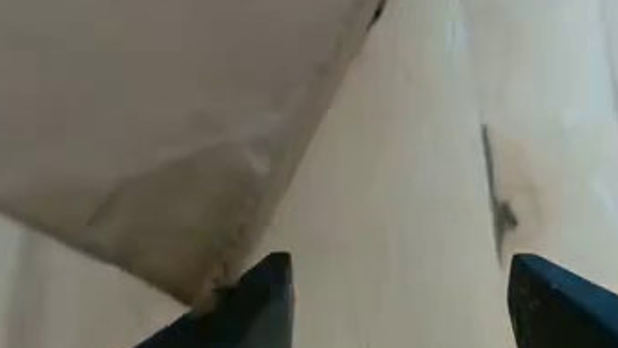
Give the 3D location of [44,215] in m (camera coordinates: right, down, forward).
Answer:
(-0.068, 0.011, 0.156)

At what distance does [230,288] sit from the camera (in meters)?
0.088

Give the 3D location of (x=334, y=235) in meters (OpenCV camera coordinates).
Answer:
(0.007, 0.017, 0.165)

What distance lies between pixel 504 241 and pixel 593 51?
0.068 m

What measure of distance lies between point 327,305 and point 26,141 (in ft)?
0.297

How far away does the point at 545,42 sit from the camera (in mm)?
181

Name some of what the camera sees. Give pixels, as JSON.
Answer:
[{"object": "box", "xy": [223, 279]}]

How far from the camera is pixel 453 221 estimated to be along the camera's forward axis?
0.168 m

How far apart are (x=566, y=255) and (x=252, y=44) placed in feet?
0.359

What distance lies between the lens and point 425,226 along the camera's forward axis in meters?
0.167

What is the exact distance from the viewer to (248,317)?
0.077 metres

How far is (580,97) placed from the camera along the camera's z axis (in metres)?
0.179

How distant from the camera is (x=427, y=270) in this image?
166mm

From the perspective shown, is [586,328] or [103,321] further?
[103,321]

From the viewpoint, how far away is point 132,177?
6.20 inches

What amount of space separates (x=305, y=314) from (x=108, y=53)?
0.088m

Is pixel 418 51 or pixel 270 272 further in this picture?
pixel 418 51
